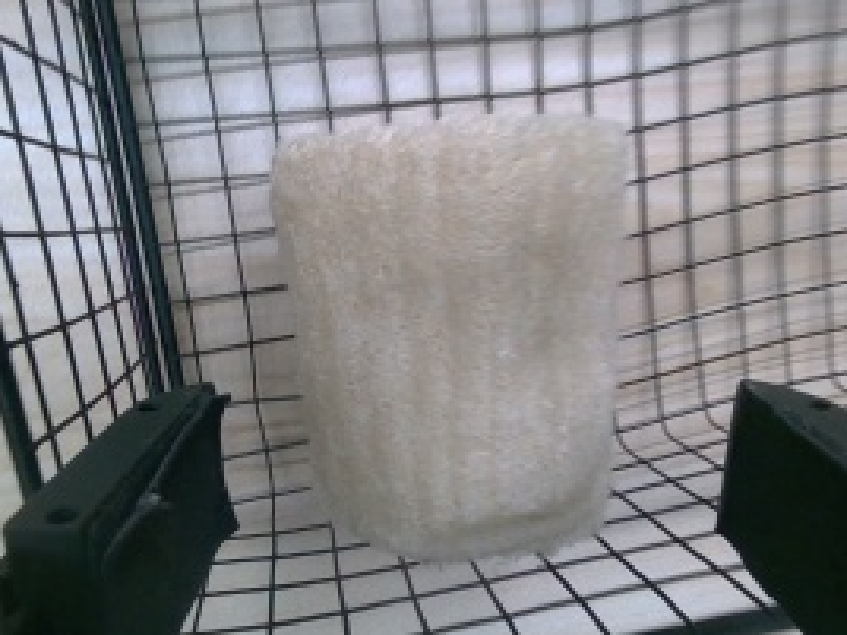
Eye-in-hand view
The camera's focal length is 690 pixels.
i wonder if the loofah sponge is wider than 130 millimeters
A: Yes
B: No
B: No

